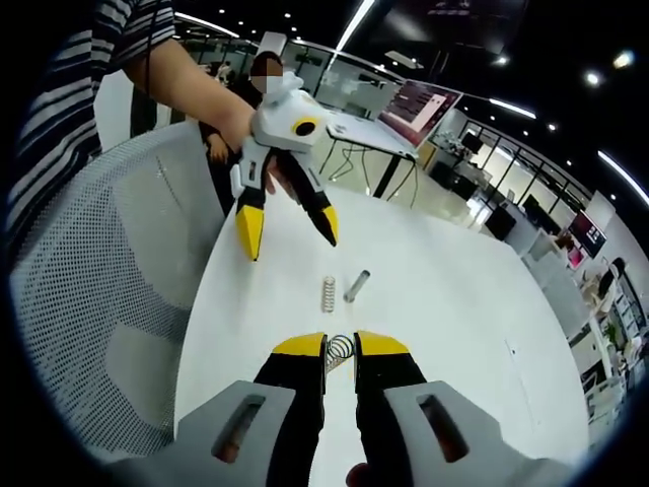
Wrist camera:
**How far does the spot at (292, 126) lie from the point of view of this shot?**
195 millimetres

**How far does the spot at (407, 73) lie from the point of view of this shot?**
3848 millimetres

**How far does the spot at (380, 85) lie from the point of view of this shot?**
4098 millimetres

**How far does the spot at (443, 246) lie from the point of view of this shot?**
535 millimetres

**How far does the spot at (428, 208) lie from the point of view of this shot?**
2953 millimetres

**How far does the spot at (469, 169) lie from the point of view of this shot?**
3961 millimetres

